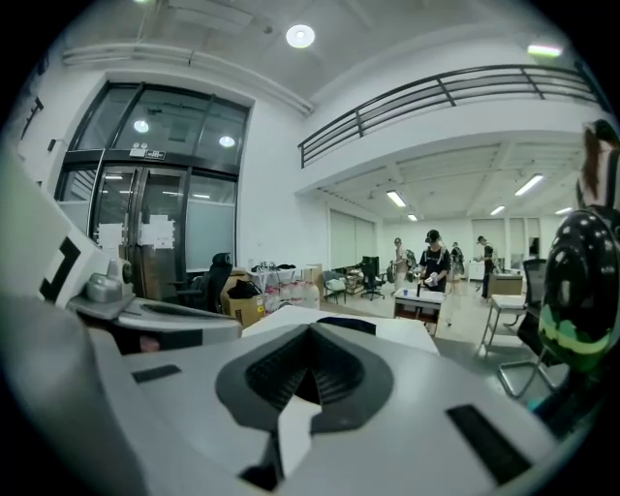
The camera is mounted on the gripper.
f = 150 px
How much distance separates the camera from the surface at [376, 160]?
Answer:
180.5 cm.
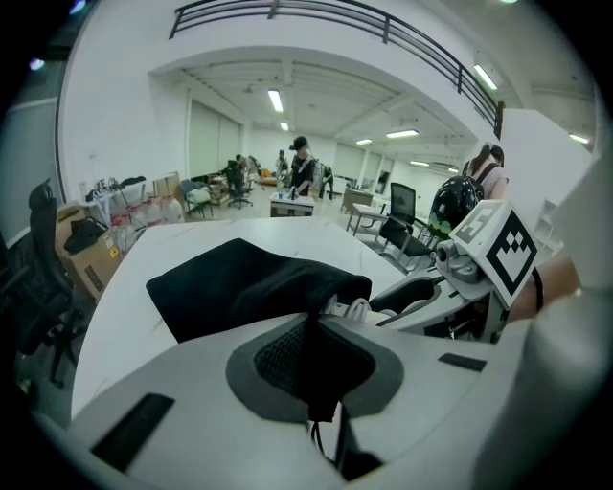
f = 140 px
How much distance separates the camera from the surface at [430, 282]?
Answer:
14.2 cm.
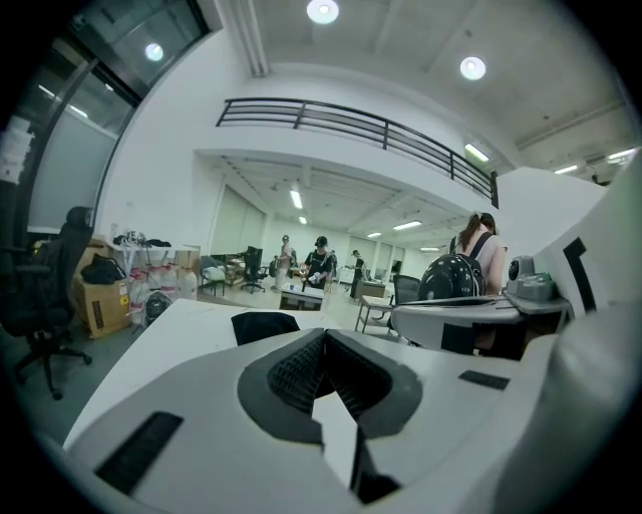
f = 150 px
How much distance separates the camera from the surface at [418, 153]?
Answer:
214.9 cm.
